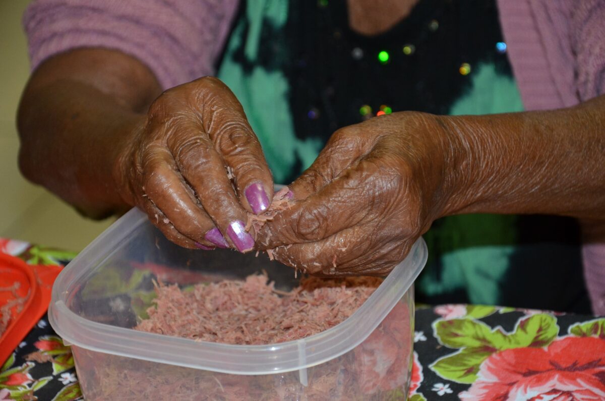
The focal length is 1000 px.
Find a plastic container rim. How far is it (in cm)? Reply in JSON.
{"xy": [218, 350], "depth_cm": 52.3}
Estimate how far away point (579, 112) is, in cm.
65.7
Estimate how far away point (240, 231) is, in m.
0.558
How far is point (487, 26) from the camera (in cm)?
78.3
